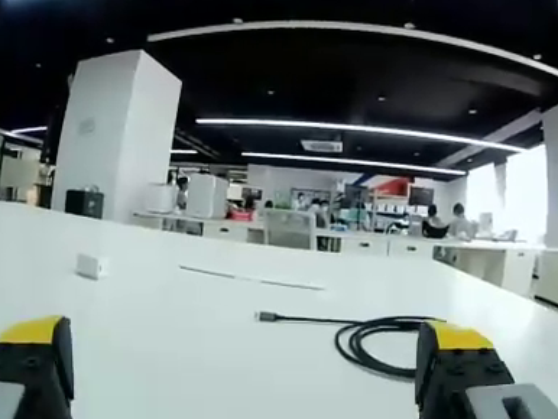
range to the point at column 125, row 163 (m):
2.93
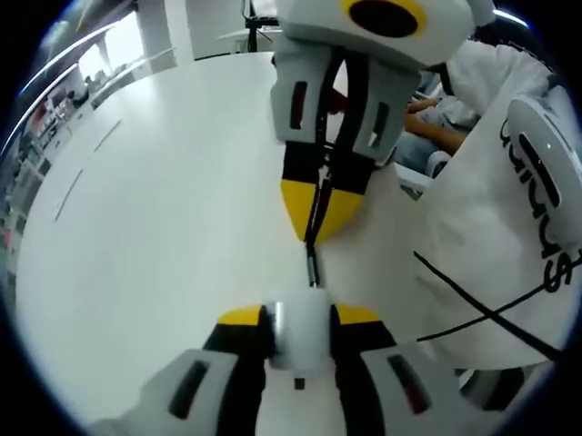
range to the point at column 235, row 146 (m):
0.20
